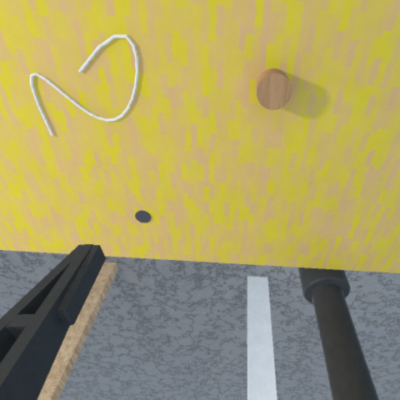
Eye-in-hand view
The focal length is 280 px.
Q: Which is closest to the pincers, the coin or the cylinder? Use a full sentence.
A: The jaws are nearer to one of the coin and the cylinder, namely the cylinder.
